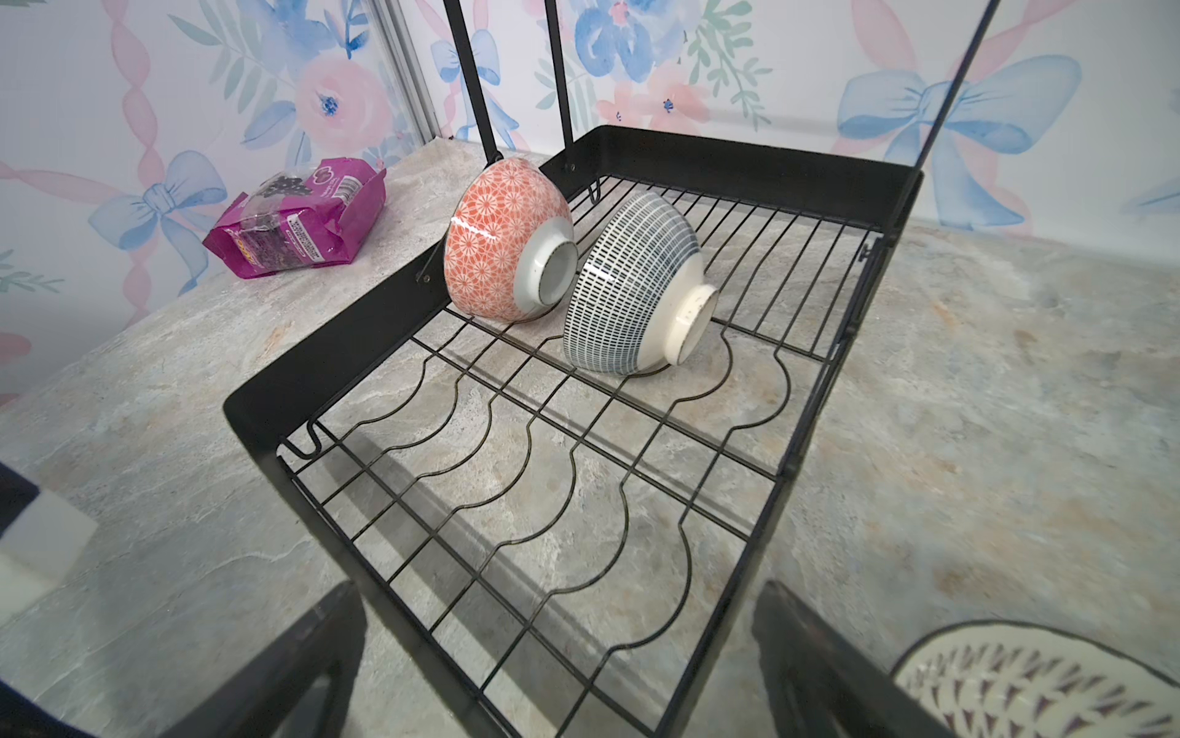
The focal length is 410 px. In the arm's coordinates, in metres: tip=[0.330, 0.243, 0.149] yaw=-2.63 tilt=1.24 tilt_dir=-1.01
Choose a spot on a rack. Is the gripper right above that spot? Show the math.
Rack: pixel (542, 508)
Going straight down, the gripper lands at: (608, 701)
Error right in the image ≈ -0.035 m
Error up in the image ≈ 0.089 m
Image right, in the arm's axes = (cos(yaw), sin(yaw)) = (cos(-2.63), sin(-2.63)) = (-0.872, -0.490)
Image up, in the arm's axes = (-sin(yaw), cos(yaw)) = (0.490, -0.872)
Move = error right × image right + error up × image up = -0.035 × (-0.872, -0.490) + 0.089 × (0.490, -0.872) = (0.074, -0.060) m
Target = tip + move = (0.330, 0.243) + (0.074, -0.060) = (0.404, 0.183) m
Length of the move = √(0.074² + (-0.060)²) = 0.095 m
Lined up (within 0.02 m)? 0.095 ≥ 0.02, so no
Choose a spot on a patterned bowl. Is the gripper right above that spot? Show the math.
Patterned bowl: pixel (645, 301)
Going straight down, the gripper lands at: (608, 701)
Error right in the image ≈ 0.037 m
Error up in the image ≈ 0.155 m
Image right, in the arm's axes = (cos(yaw), sin(yaw)) = (cos(-2.63), sin(-2.63)) = (-0.872, -0.490)
Image up, in the arm's axes = (-sin(yaw), cos(yaw)) = (0.490, -0.872)
Move = error right × image right + error up × image up = 0.037 × (-0.872, -0.490) + 0.155 × (0.490, -0.872) = (0.044, -0.153) m
Target = tip + move = (0.330, 0.243) + (0.044, -0.153) = (0.374, 0.090) m
Length of the move = √(0.044² + (-0.153)²) = 0.159 m
Lined up (within 0.02 m)? 0.159 ≥ 0.02, so no
